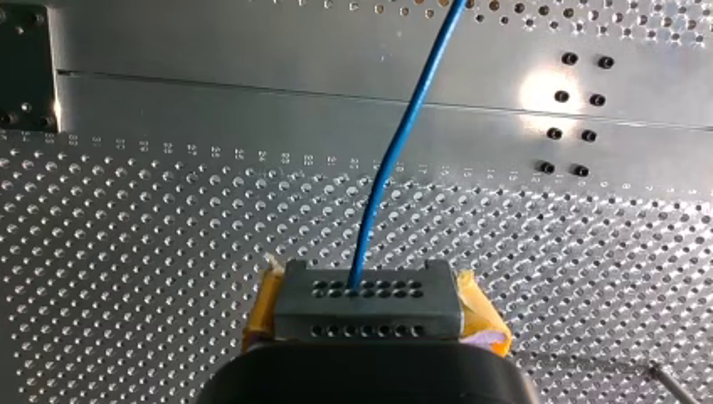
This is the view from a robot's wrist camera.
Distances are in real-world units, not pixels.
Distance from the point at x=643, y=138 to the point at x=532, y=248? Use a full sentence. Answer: The point at x=532, y=248 and the point at x=643, y=138 are 13.1 cm apart.
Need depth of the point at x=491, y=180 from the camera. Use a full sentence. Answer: The camera sees the point at x=491, y=180 at a depth of 44.5 cm.
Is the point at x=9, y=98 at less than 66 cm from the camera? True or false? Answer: true
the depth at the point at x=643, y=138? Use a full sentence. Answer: The camera sees the point at x=643, y=138 at a depth of 43.4 cm.
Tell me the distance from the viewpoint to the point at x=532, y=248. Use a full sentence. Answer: The depth of the point at x=532, y=248 is 46.4 cm.
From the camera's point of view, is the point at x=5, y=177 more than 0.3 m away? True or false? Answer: true
